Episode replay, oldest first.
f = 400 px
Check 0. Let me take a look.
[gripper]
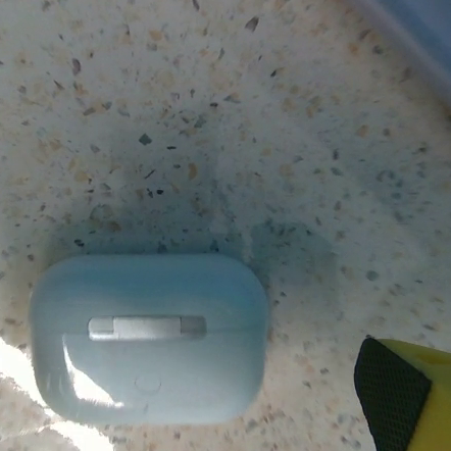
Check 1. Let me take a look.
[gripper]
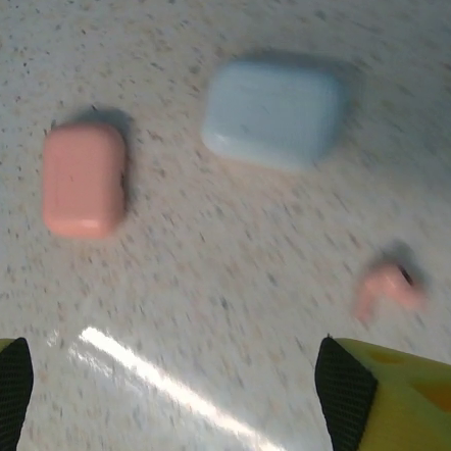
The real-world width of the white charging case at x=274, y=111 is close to 2.3 inches.
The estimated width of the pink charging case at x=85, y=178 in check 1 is 1.7 inches.
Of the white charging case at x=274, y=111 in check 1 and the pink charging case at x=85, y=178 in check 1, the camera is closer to the white charging case.
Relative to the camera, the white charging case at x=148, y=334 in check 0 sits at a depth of 3.7 inches.
